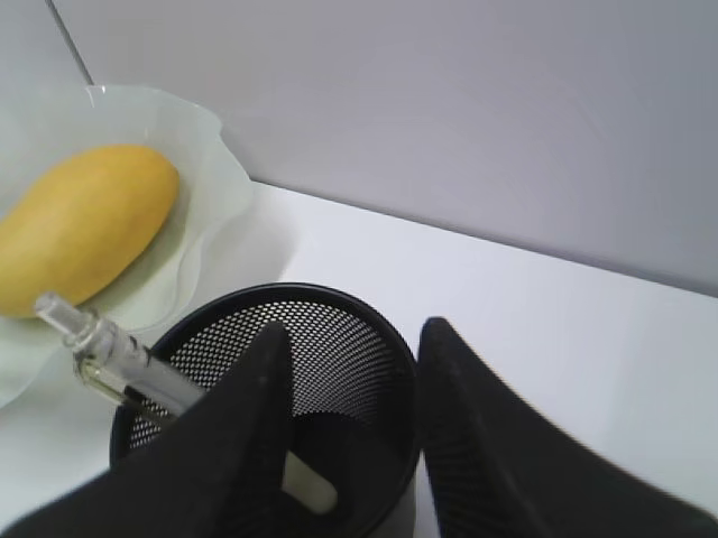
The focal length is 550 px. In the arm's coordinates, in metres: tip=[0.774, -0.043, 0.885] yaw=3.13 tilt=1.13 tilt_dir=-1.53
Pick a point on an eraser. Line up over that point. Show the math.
Eraser: pixel (305, 485)
Where the gripper would land: (384, 504)
Error right in the image ≈ -0.023 m
Error up in the image ≈ -0.002 m
Image right, in the arm's axes = (cos(yaw), sin(yaw)) = (cos(3.13), sin(3.13)) = (-1.000, 0.012)
Image up, in the arm's axes = (-sin(yaw), cos(yaw)) = (-0.012, -1.000)
Move = error right × image right + error up × image up = -0.023 × (-1.000, 0.012) + (-0.002) × (-0.012, -1.000) = (0.023, 0.002) m
Goal = tip + move = (0.774, -0.043) + (0.023, 0.002) = (0.797, -0.041) m
Distance to move = √(0.023² + 0.002²) = 0.023 m
Already lined up (within 0.02 m)? 0.023 ≥ 0.02, so no
